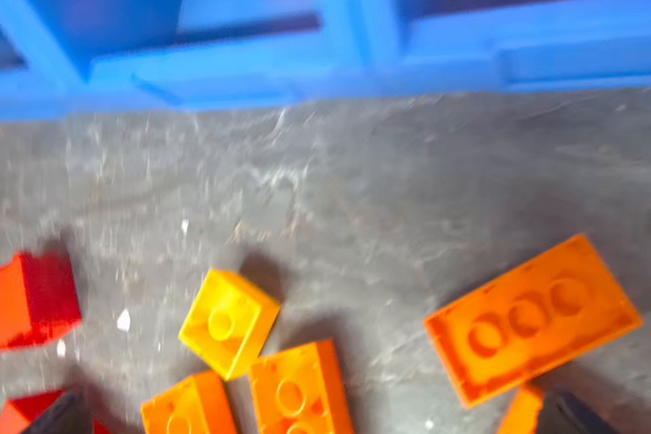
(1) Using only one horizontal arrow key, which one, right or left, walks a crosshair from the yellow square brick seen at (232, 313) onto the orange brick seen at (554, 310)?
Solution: Right
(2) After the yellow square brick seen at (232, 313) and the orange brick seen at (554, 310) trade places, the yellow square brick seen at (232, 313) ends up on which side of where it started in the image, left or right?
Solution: Right
